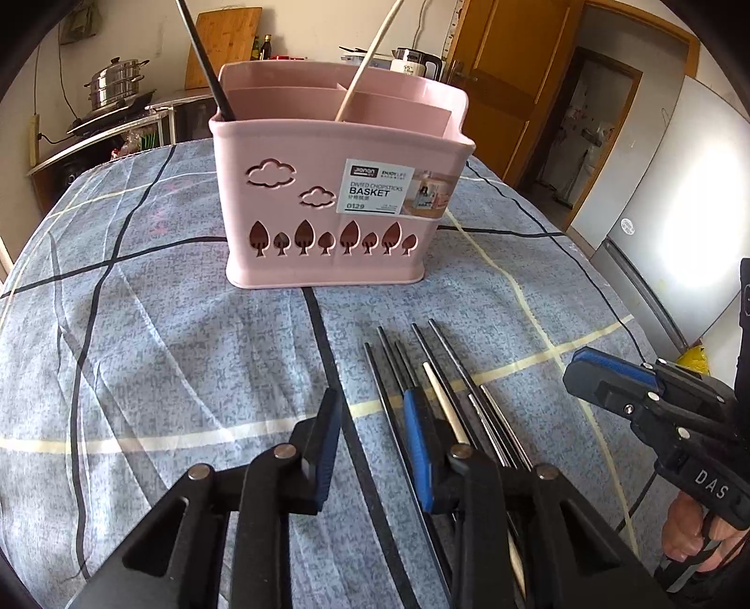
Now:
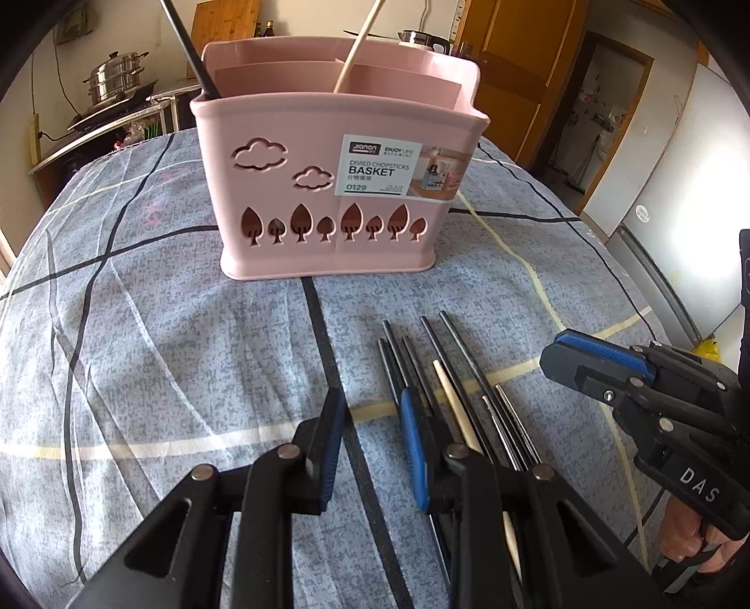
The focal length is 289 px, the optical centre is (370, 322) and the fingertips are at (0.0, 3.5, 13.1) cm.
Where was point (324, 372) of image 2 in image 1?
[325, 372]
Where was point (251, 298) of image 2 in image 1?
[256, 305]
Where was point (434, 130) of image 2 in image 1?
[426, 155]
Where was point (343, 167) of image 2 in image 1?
[345, 187]
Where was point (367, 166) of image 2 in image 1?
[366, 187]
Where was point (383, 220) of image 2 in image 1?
[378, 236]
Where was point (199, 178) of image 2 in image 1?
[203, 190]
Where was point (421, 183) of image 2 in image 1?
[412, 203]
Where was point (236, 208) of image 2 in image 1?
[246, 222]
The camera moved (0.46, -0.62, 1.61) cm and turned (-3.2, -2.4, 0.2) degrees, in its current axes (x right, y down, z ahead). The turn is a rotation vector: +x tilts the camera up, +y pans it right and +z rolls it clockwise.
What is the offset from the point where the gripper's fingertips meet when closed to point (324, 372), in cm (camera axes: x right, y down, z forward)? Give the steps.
Match in image 1: (325, 372)
Lens distortion: small
Without the rotation = (325, 372) rotated by (3.2, 2.4, -0.2) degrees = (338, 355)
Disparity in y = 355 - 372 = -17 px
Pixels from centre = 355 - 322 = 33 px
Depth = (focal length * move down - pixels from centre * move ahead) / disparity = (289 * (-0.62) - 33 * 1.61) / (-17) = (-179.18 - 53.13) / (-17) = -232.31 / (-17) = 13.7 cm
Right of the camera = (x - centre x) * depth / focal length = (324 - 370) * 13.7 / 289 = -2.2 cm
Down from the camera = (y - centre y) * depth / focal length = (372 - 322) * 13.7 / 289 = 2.4 cm
From the fingertips = (right, down, depth) - fingertips = (-2.2, 2.4, 13.7) - (0.0, 3.5, 13.1) = (-2.2, -1.1, 0.6) cm
Is that point where the fingertips would close? maybe
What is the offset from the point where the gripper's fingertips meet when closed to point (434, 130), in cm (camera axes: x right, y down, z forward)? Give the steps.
Match in image 1: (426, 155)
Lens distortion: too large to triangulate
Estimated depth ~ 11.2 cm
Right of the camera ~ 3.0 cm
Down from the camera ~ -9.1 cm
From the fingertips = (right, down, depth) - fingertips = (3.0, -9.1, 11.2) - (0.0, 3.5, 13.1) = (3.0, -12.6, -1.9) cm
Is that point where the fingertips would close? no
